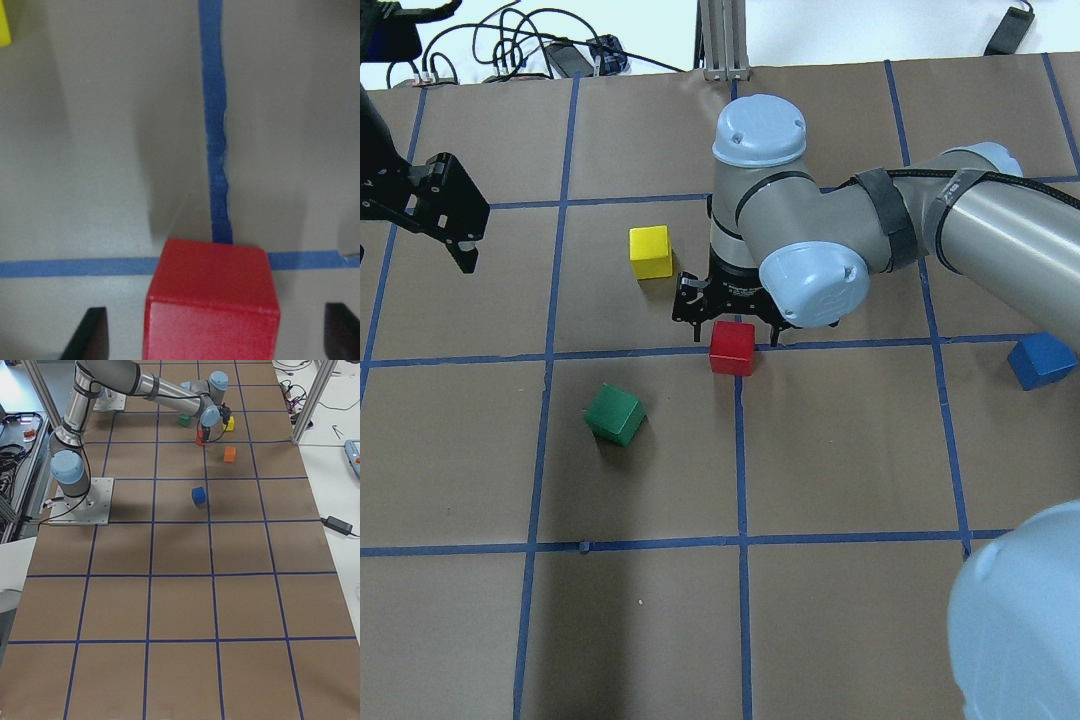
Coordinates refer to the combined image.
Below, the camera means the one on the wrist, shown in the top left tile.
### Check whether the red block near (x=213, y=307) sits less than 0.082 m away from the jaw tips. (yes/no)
Yes.

